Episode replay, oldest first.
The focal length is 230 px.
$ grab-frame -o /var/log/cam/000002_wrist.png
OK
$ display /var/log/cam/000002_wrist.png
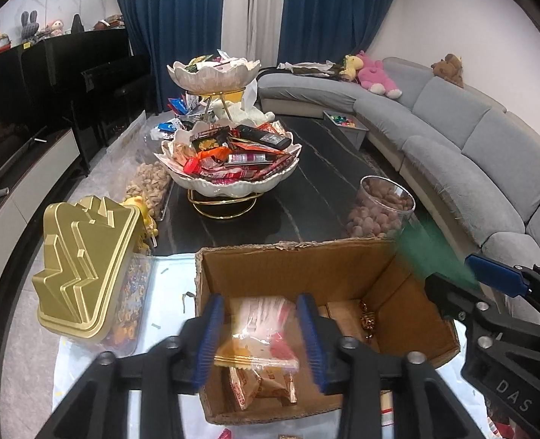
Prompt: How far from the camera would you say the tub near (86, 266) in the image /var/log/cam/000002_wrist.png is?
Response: 19.4cm.

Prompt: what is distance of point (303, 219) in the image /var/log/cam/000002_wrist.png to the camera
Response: 46.9cm.

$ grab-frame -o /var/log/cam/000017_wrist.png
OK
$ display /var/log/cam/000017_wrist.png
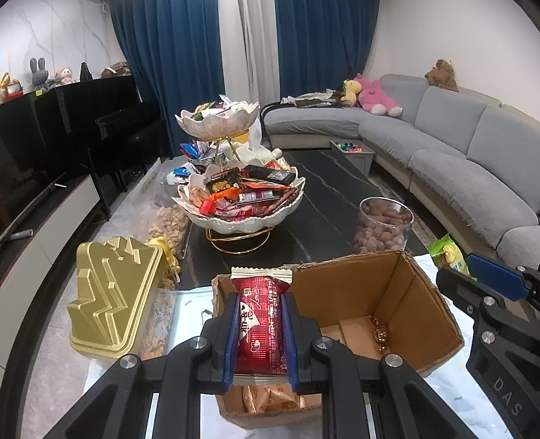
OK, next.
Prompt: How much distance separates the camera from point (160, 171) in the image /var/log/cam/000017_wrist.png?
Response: 53.7cm.

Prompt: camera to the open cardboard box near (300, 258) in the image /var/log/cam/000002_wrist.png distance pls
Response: 22.8cm.

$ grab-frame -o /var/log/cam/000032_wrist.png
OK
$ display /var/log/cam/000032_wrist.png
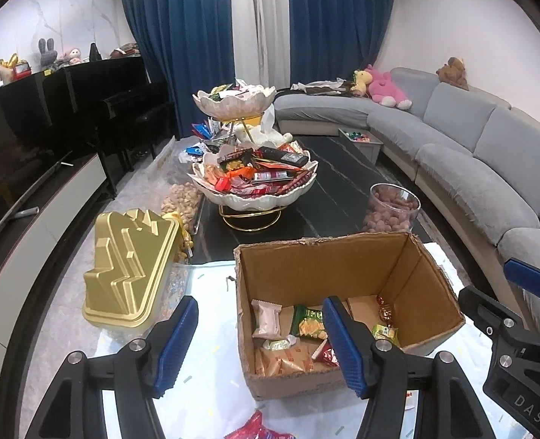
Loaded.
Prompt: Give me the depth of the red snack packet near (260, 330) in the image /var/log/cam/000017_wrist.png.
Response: 9.7cm.

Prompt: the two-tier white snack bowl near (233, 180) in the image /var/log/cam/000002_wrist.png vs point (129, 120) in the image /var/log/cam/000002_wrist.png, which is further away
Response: Point (129, 120) in the image /var/log/cam/000002_wrist.png.

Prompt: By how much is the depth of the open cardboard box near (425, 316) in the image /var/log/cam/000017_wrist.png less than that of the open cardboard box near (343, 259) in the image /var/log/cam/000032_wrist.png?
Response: 7.5cm.

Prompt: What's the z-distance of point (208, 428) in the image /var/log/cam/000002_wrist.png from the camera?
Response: 18.5cm.

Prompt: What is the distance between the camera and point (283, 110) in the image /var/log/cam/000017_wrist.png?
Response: 182.5cm.

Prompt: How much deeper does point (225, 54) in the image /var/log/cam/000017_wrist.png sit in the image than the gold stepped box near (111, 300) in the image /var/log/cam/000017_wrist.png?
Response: 167.5cm.

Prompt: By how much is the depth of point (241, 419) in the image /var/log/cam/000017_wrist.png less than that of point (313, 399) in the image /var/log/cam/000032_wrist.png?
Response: 10.8cm.

